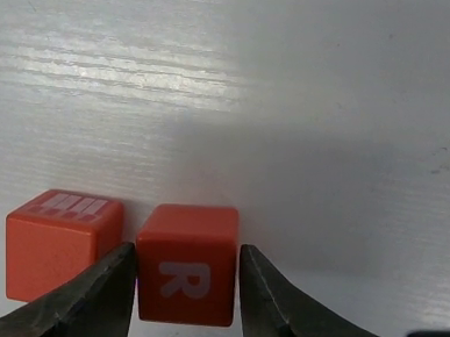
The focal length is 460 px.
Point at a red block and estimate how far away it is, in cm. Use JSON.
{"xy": [186, 243], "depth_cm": 13.6}
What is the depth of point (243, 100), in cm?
14.9
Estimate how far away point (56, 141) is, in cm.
16.0
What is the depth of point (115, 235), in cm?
15.7
